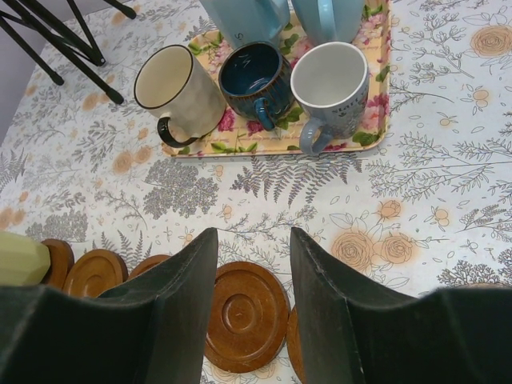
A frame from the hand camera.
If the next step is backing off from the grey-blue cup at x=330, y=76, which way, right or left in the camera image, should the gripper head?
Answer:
left
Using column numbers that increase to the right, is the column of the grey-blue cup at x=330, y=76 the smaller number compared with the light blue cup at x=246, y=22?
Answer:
no
